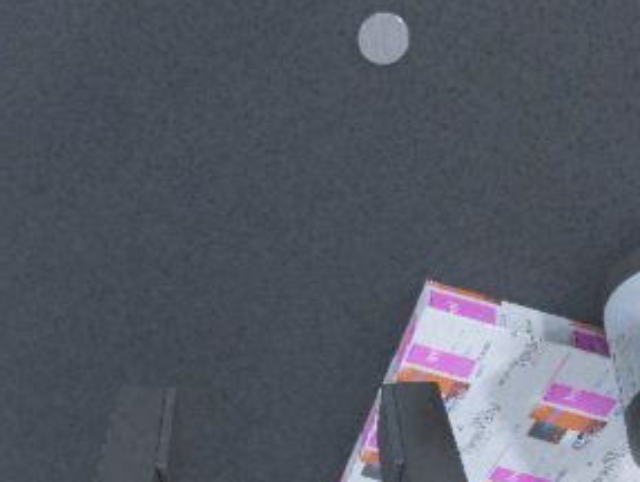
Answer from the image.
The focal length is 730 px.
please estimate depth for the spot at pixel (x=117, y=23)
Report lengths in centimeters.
That's 28.9 cm.

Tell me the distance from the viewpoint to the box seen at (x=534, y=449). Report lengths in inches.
Roughly 14.2 in from the viewpoint.

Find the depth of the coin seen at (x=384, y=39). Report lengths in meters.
Roughly 0.276 m from the viewpoint.

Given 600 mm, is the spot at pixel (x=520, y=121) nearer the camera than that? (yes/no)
yes

